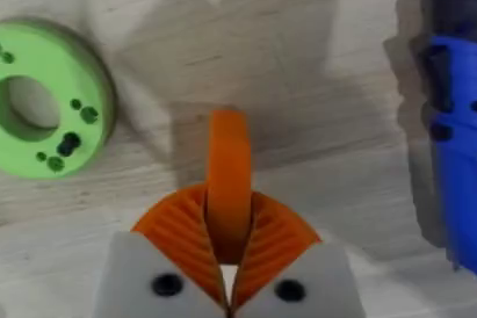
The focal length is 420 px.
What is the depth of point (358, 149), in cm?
26.1
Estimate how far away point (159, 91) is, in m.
0.247
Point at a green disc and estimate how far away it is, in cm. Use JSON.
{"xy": [16, 48], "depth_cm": 21.7}
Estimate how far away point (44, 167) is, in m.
0.247
